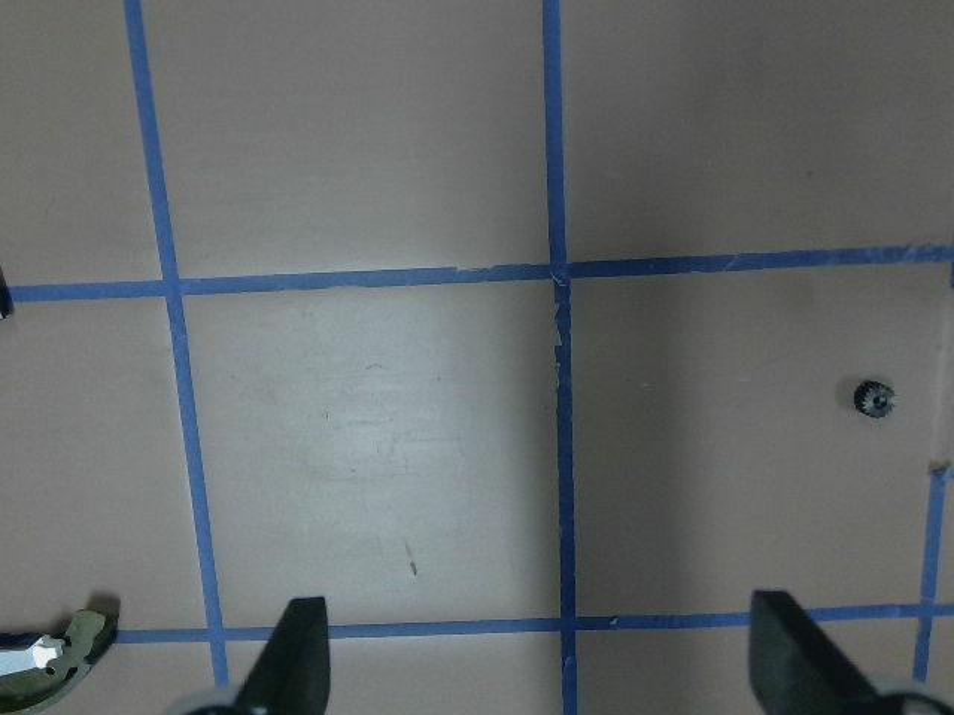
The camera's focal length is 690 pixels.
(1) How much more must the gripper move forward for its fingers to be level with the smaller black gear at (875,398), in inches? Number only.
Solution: 10.7
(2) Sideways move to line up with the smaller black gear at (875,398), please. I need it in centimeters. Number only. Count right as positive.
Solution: +23.1
